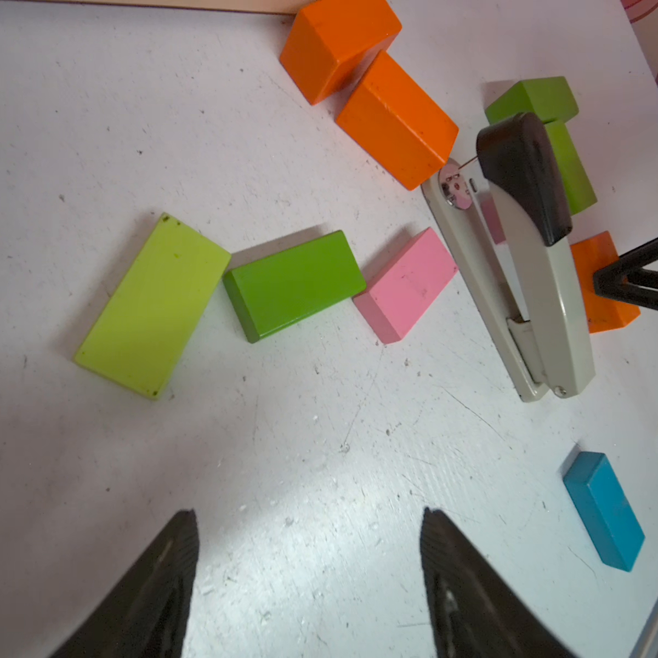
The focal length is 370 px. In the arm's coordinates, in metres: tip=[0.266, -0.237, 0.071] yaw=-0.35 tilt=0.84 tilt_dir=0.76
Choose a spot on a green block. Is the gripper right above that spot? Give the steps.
Green block: pixel (138, 336)
Spot straight below the gripper: (241, 496)
Offset right in the picture ≈ -0.043 m
Offset up in the picture ≈ 0.054 m
Picture right, in the arm's axes = (cos(yaw), sin(yaw)) = (cos(-0.35), sin(-0.35)) = (0.939, -0.343)
Picture up, in the arm's axes = (-sin(yaw), cos(yaw)) = (0.343, 0.939)
Move = offset right × picture right + offset up × picture up = -0.043 × (0.939, -0.343) + 0.054 × (0.343, 0.939) = (-0.022, 0.065) m
Target = tip + move = (0.266, -0.237) + (-0.022, 0.065) = (0.244, -0.172) m
Distance to move = √((-0.022)² + 0.065²) = 0.069 m
Lined up (within 0.02 m)? 0.069 ≥ 0.02, so no
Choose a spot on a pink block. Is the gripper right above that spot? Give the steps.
Pink block: pixel (394, 302)
Spot straight below the gripper: (241, 496)
Offset right in the picture ≈ 0.068 m
Offset up in the picture ≈ 0.079 m
Picture right, in the arm's axes = (cos(yaw), sin(yaw)) = (cos(-0.35), sin(-0.35)) = (0.939, -0.343)
Picture up, in the arm's axes = (-sin(yaw), cos(yaw)) = (0.343, 0.939)
Move = offset right × picture right + offset up × picture up = 0.068 × (0.939, -0.343) + 0.079 × (0.343, 0.939) = (0.091, 0.051) m
Target = tip + move = (0.266, -0.237) + (0.091, 0.051) = (0.357, -0.186) m
Distance to move = √(0.091² + 0.051²) = 0.104 m
Lined up (within 0.02 m)? 0.104 ≥ 0.02, so no
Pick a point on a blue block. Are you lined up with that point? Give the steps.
Blue block: pixel (591, 483)
Spot straight below the gripper: (241, 496)
Offset right in the picture ≈ 0.210 m
Offset up in the picture ≈ -0.006 m (as if seen from straight overhead; perspective puts the point's pixel above the landing spot)
Picture right, in the arm's axes = (cos(yaw), sin(yaw)) = (cos(-0.35), sin(-0.35)) = (0.939, -0.343)
Picture up, in the arm's axes = (-sin(yaw), cos(yaw)) = (0.343, 0.939)
Move = offset right × picture right + offset up × picture up = 0.210 × (0.939, -0.343) + (-0.006) × (0.343, 0.939) = (0.195, -0.078) m
Target = tip + move = (0.266, -0.237) + (0.195, -0.078) = (0.461, -0.315) m
Distance to move = √(0.195² + (-0.078)²) = 0.210 m
Lined up (within 0.02 m)? 0.210 ≥ 0.02, so no
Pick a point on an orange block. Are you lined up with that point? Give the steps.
Orange block: pixel (343, 30)
Spot straight below the gripper: (241, 496)
Offset right in the picture ≈ 0.033 m
Offset up in the picture ≈ 0.199 m
Picture right, in the arm's axes = (cos(yaw), sin(yaw)) = (cos(-0.35), sin(-0.35)) = (0.939, -0.343)
Picture up, in the arm's axes = (-sin(yaw), cos(yaw)) = (0.343, 0.939)
Move = offset right × picture right + offset up × picture up = 0.033 × (0.939, -0.343) + 0.199 × (0.343, 0.939) = (0.099, 0.176) m
Target = tip + move = (0.266, -0.237) + (0.099, 0.176) = (0.365, -0.061) m
Distance to move = √(0.099² + 0.176²) = 0.202 m
Lined up (within 0.02 m)? 0.202 ≥ 0.02, so no
